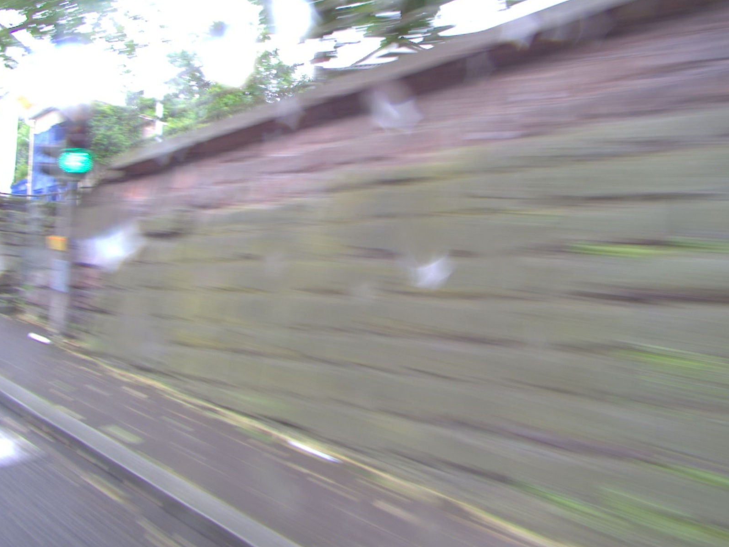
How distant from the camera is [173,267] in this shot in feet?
17.0

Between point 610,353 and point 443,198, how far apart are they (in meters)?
1.56

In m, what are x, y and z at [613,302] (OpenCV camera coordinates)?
(1.51, 0.17, 2.68)

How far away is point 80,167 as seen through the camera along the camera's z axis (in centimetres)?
674

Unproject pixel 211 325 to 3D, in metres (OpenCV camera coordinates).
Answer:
(-1.54, 0.50, 4.61)

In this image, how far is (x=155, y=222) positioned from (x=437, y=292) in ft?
12.5

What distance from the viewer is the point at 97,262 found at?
6581 millimetres

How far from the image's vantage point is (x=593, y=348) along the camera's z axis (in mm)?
2658

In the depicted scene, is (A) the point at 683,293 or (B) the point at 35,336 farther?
(B) the point at 35,336

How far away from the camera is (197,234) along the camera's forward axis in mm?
5079

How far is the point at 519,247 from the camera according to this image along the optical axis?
3.07 metres

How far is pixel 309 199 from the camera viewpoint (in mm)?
4291

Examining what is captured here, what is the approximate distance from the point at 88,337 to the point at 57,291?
2.62ft

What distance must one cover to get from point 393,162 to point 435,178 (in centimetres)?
47

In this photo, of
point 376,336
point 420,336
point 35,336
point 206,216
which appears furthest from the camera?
point 35,336

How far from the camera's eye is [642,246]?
266 cm

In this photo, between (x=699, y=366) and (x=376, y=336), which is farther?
(x=376, y=336)

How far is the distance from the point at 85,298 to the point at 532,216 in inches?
252

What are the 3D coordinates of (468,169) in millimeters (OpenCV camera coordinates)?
(778, -747, 3383)

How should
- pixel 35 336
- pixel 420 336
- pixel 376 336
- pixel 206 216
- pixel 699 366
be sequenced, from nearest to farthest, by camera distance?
1. pixel 699 366
2. pixel 420 336
3. pixel 376 336
4. pixel 206 216
5. pixel 35 336

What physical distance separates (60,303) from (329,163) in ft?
15.9

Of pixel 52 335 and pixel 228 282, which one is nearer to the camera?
pixel 228 282

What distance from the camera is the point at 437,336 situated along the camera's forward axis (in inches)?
126
